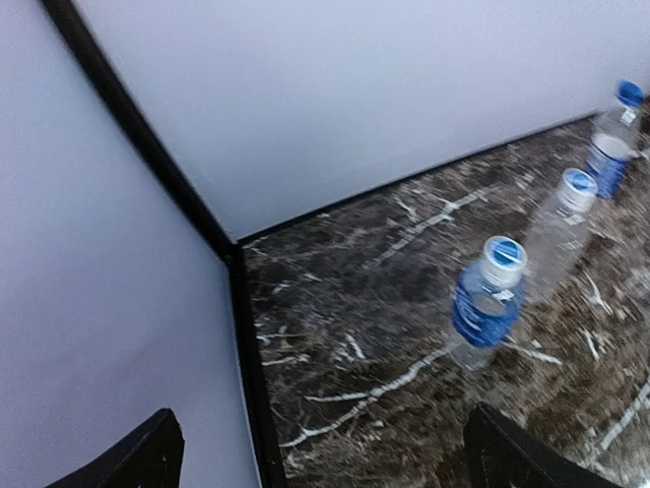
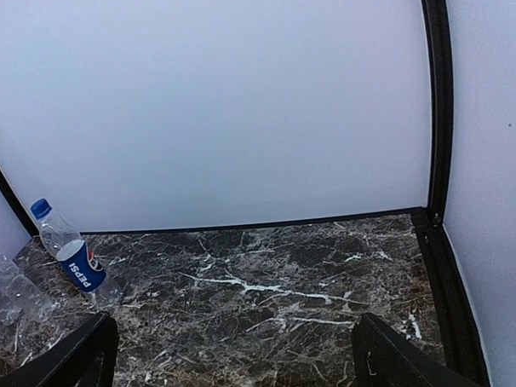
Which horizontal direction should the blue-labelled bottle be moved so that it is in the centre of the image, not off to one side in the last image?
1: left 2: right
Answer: 2
